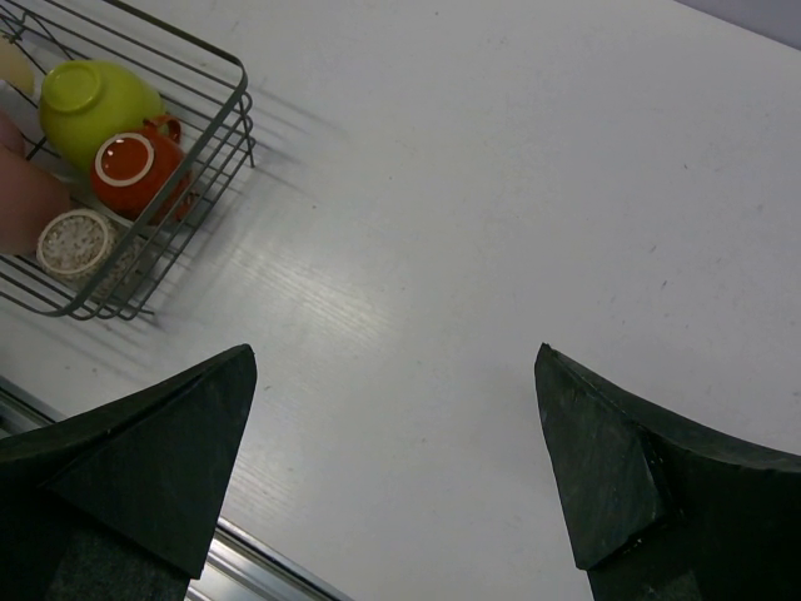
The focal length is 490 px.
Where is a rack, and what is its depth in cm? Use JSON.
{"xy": [202, 80], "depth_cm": 52.7}
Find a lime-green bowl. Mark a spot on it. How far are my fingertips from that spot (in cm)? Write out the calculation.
Where the fingertips would meet: at (392, 359), depth ~ 14.9 cm
Lime-green bowl: at (95, 100), depth ~ 42.5 cm
Forward = object depth - fingertip depth = 42.5 - 14.9 = 27.6 cm
Right of the fingertips ~ -26.9 cm
Down from the fingertips ~ -19.0 cm
Distance = sqrt(forward**2 + right**2 + down**2) = sqrt(27.6**2 + (-26.9)**2 + (-19.0)**2) = 43.0 cm
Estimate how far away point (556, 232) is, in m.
0.478
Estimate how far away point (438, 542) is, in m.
0.404
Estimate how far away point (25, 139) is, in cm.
49.1
